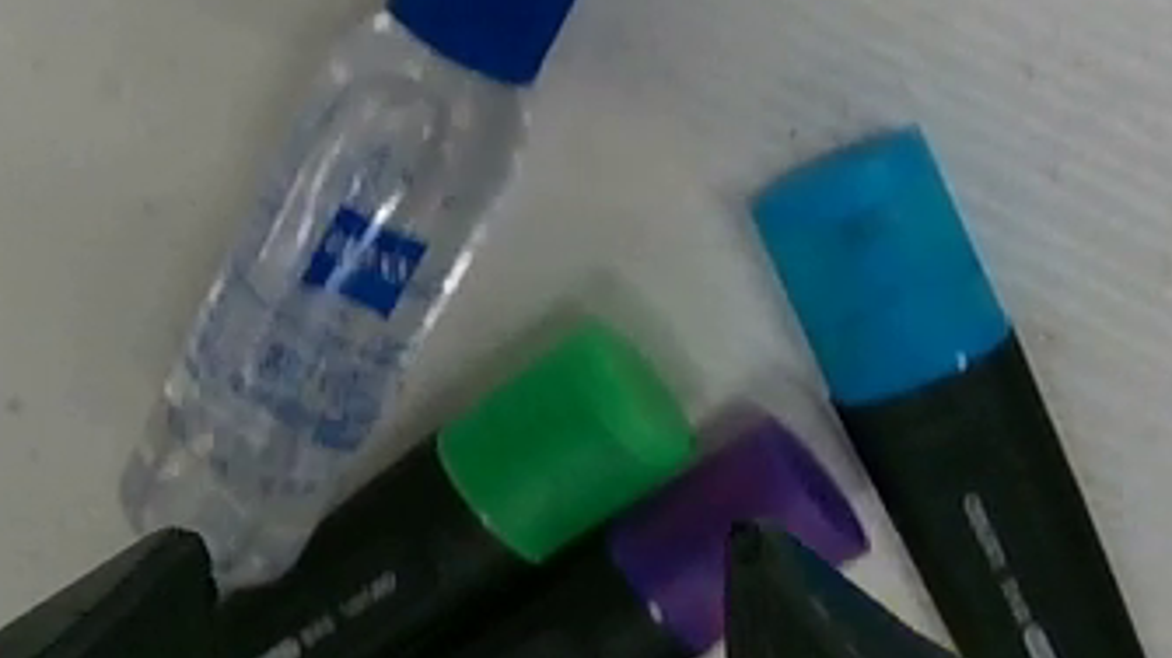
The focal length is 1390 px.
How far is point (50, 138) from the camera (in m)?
0.23
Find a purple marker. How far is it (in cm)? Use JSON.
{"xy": [627, 607], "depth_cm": 21.6}
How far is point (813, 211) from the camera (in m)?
0.19
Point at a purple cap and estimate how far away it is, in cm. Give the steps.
Pixel: (760, 477)
Opposite edges: (648, 600), (828, 473)
Apparent size = sqrt((828 - 648)**2 + (600 - 473)**2) = 220 px
Real size ~ 3.4 cm
Depth = focal length * real size / apparent size = 1390 * 3.4 / 220 = 21.5 cm
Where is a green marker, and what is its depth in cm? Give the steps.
Pixel: (582, 435)
Opposite edges: (386, 473), (472, 601)
Apparent size = sqrt((472 - 386)**2 + (601 - 473)**2) = 154 px
Real size ~ 2.5 cm
Depth = focal length * real size / apparent size = 1390 * 2.5 / 154 = 22.6 cm
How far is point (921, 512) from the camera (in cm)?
20.2
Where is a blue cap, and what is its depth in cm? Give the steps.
Pixel: (876, 260)
Opposite edges: (828, 155), (931, 384)
Apparent size = sqrt((931 - 828)**2 + (384 - 155)**2) = 251 px
Real size ~ 3.5 cm
Depth = focal length * real size / apparent size = 1390 * 3.5 / 251 = 19.4 cm
